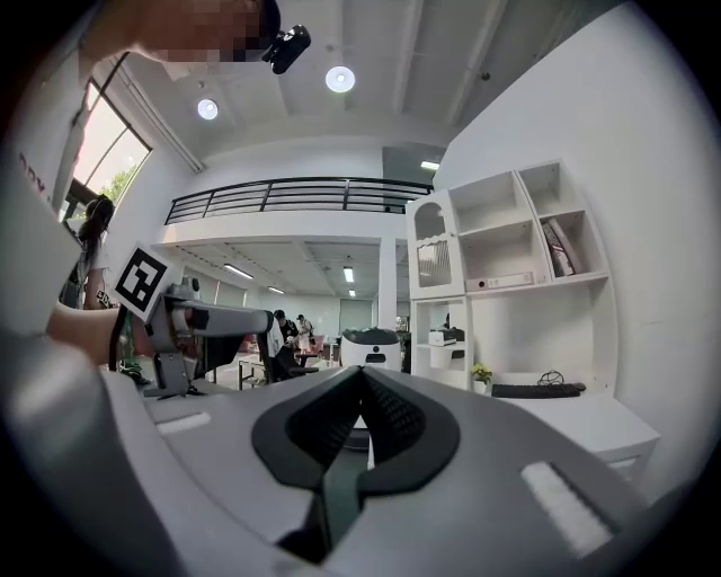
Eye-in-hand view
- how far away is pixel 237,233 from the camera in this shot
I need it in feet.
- About 8.2 ft.
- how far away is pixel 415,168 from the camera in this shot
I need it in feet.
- About 11.7 ft.
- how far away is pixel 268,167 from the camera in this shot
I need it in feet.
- About 10.0 ft.
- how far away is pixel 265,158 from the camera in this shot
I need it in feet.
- About 10.2 ft.
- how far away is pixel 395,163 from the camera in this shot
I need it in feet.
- About 11.5 ft.
